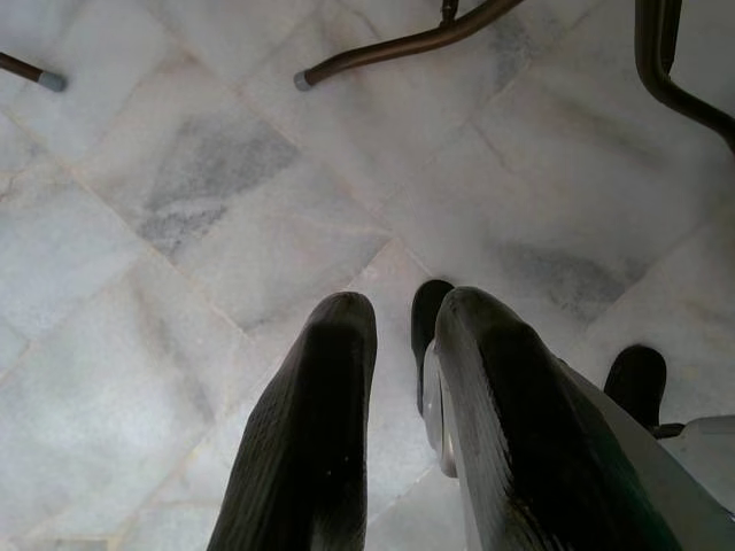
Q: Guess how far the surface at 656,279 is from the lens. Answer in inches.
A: 25.8 in.
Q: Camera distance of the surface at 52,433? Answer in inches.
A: 27.7 in.
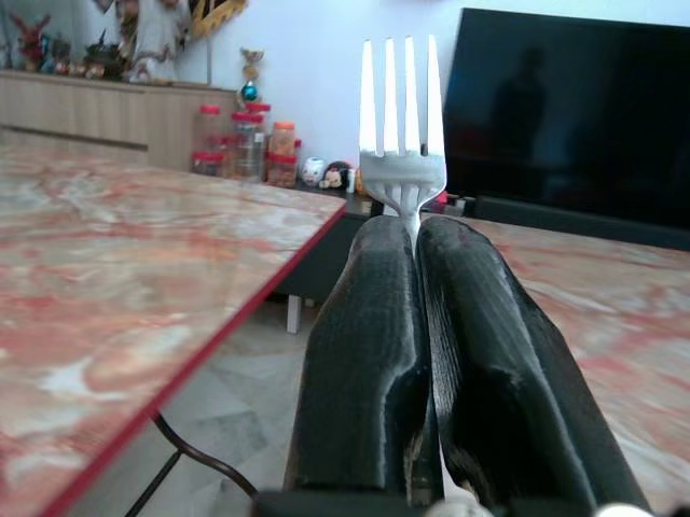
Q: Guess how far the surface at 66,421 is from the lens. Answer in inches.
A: 10.5 in.
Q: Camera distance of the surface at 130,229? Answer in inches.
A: 23.5 in.
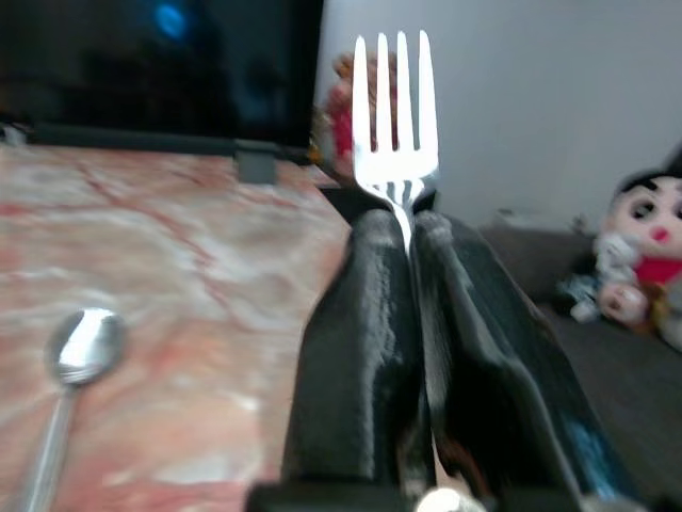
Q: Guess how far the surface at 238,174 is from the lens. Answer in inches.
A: 29.4 in.
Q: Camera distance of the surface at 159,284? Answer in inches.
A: 15.3 in.
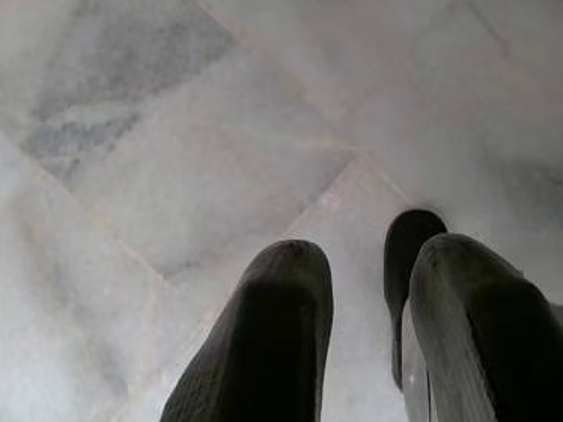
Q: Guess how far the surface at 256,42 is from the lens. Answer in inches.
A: 26.8 in.
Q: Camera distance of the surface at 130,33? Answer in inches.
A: 27.7 in.
